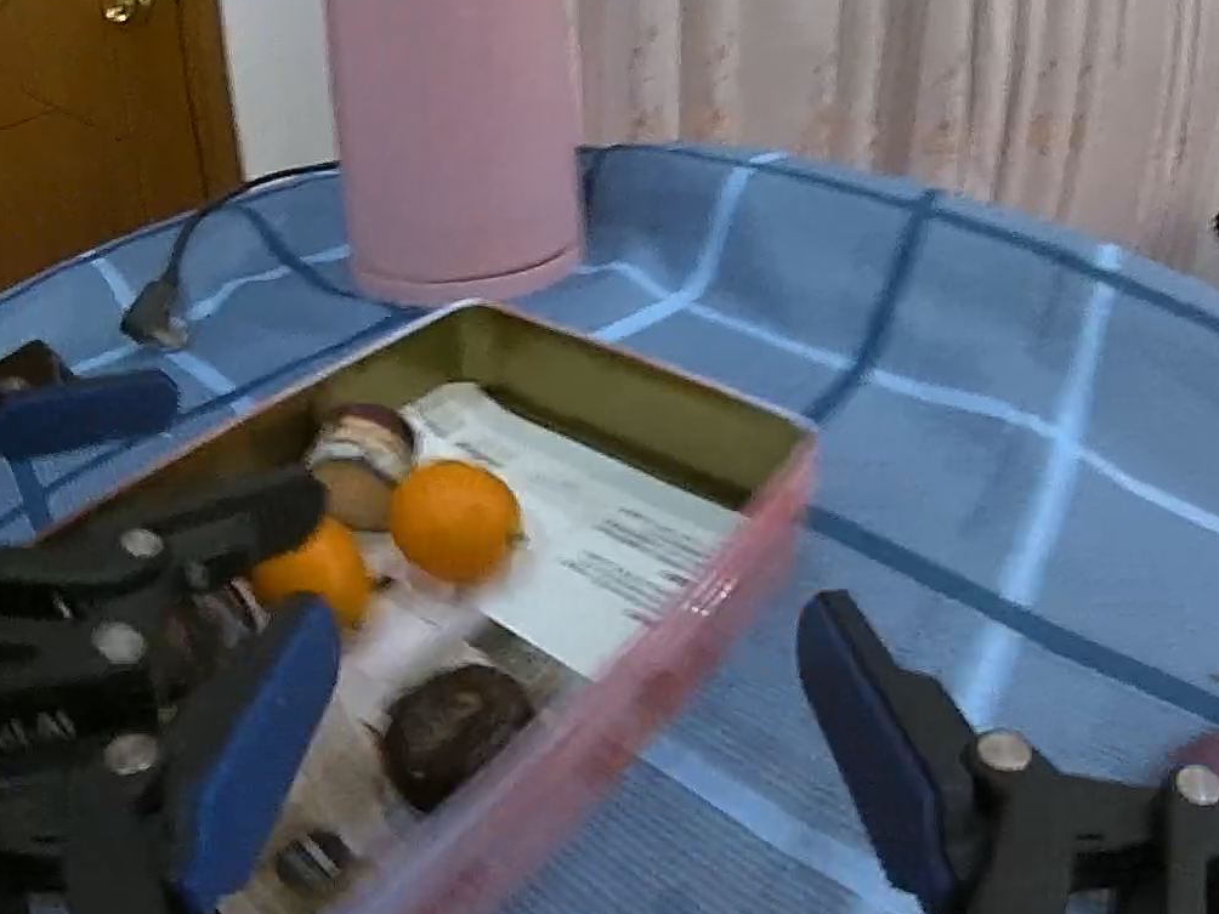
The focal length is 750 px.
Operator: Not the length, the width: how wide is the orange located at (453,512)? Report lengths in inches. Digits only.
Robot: 1.5
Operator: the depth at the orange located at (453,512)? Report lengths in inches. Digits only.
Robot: 8.1
